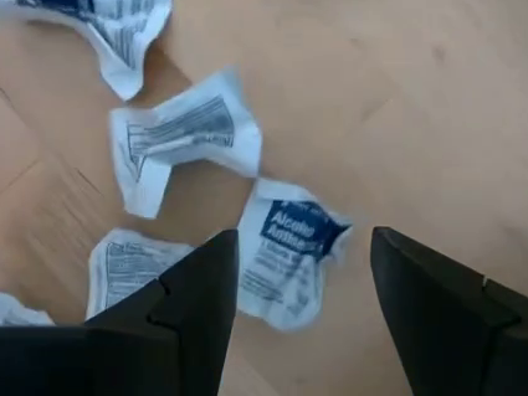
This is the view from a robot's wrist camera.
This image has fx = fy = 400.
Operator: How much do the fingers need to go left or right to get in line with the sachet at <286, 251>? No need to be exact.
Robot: left 4 millimeters
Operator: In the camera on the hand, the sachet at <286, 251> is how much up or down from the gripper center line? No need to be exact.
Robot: down 9 millimeters
